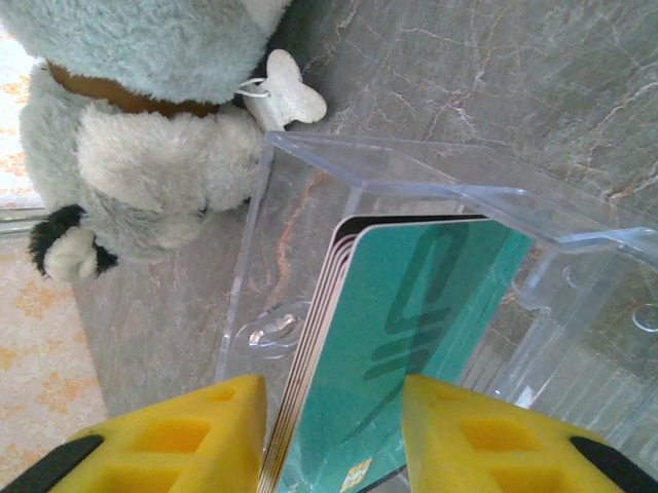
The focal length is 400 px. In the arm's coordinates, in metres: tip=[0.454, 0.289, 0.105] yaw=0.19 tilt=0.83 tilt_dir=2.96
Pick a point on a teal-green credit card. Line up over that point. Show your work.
Teal-green credit card: at (422, 290)
Going straight down, the gripper lands at: (334, 394)
Error right in the image ≈ 0.013 m
Error up in the image ≈ 0.025 m
Image right, in the arm's axes = (cos(yaw), sin(yaw)) = (cos(0.19), sin(0.19)) = (0.982, 0.189)
Image up, in the arm's axes = (-sin(yaw), cos(yaw)) = (-0.189, 0.982)
Move = error right · image right + error up · image up = 0.013 · (0.982, 0.189) + 0.025 · (-0.189, 0.982) = (0.008, 0.027) m
Goal = tip + move = (0.454, 0.289) + (0.008, 0.027) = (0.462, 0.316) m
Length of the move = √(0.008² + 0.027²) = 0.028 m
Lined up before the move (within 0.02 m)? 0.028 ≥ 0.02, so no
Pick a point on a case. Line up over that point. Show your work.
Case: at (568, 349)
Going straight down, the gripper lands at: (334, 394)
Error right in the image ≈ 0.027 m
Error up in the image ≈ -0.008 m (measured parallel to the ground, though from here the point appears above the landing spot)
Image right, in the arm's axes = (cos(yaw), sin(yaw)) = (cos(0.19), sin(0.19)) = (0.982, 0.189)
Image up, in the arm's axes = (-sin(yaw), cos(yaw)) = (-0.189, 0.982)
Move = error right · image right + error up · image up = 0.027 · (0.982, 0.189) + (-0.008) · (-0.189, 0.982) = (0.028, -0.003) m
Goal = tip + move = (0.454, 0.289) + (0.028, -0.003) = (0.482, 0.286) m
Length of the move = √(0.028² + (-0.003)²) = 0.028 m
Lined up before the move (within 0.02 m)? 0.028 ≥ 0.02, so no
